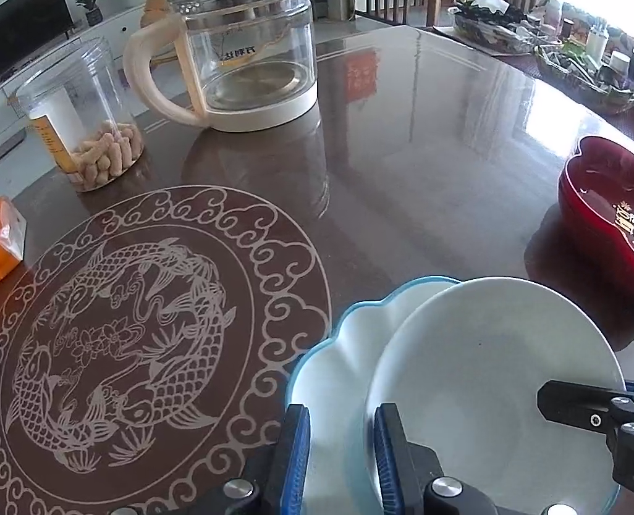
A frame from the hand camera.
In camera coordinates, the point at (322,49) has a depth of 575 mm.
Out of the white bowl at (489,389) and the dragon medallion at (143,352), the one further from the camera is the dragon medallion.
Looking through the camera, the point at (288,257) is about 296 mm away.
